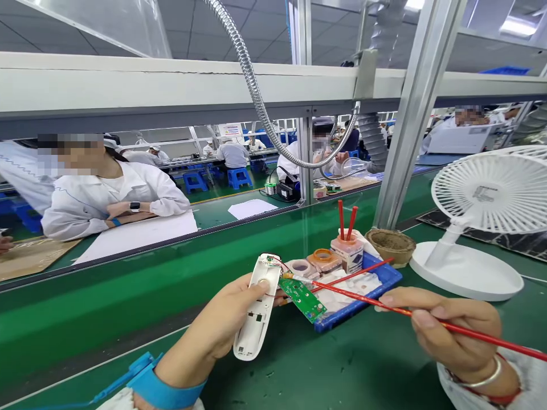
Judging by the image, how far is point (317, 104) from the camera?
0.561m

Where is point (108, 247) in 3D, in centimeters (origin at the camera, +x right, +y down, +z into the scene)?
(-58.4, 19.9, 60.6)

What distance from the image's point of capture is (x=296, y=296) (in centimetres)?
24.1

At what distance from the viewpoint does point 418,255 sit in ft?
1.363

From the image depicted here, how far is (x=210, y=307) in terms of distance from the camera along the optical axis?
0.196m

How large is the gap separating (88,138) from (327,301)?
999 millimetres

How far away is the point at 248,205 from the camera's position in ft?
2.835

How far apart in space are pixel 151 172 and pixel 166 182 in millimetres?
83

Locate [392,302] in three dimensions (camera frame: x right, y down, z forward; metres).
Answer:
(0.119, 0.129, 0.181)

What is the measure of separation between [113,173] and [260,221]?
69.9 cm

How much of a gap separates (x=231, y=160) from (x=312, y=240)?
3052 millimetres

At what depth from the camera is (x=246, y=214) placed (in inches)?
30.32

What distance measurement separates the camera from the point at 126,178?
2.519 feet

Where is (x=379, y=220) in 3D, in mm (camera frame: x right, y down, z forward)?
(303, 60, 517)

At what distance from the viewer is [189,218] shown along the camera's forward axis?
0.791 meters

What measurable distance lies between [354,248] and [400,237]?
173mm

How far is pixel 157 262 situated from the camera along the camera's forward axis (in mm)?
518
